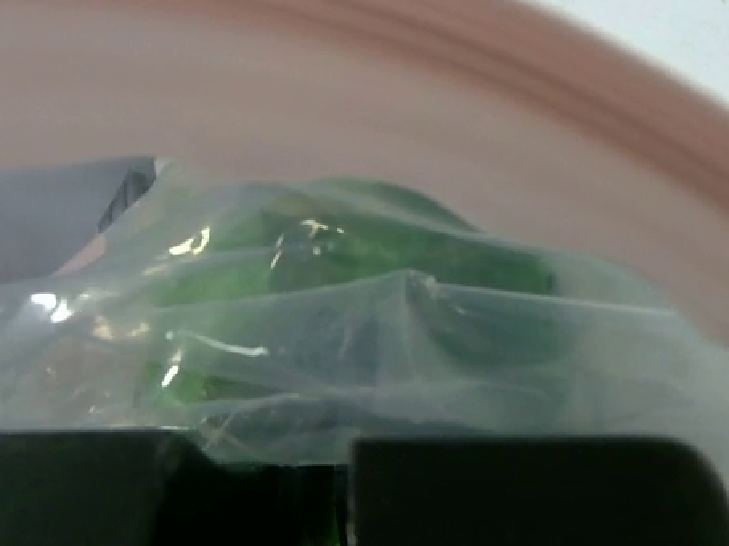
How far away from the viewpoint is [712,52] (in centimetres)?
16.0

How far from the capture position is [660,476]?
33mm

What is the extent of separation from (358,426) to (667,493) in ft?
0.168

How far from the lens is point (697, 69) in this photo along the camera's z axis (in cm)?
16.1

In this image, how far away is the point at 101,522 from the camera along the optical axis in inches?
1.27

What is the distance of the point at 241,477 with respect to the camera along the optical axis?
44 millimetres

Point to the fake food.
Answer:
(347,249)

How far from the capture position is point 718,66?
0.157 meters

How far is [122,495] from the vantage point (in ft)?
0.109

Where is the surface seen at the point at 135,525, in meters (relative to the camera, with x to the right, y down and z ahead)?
(-0.011, 0.013, 0.032)

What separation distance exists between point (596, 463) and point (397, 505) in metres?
0.011

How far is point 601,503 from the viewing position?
0.107 ft

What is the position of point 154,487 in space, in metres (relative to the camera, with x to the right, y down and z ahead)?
(-0.011, 0.011, 0.033)
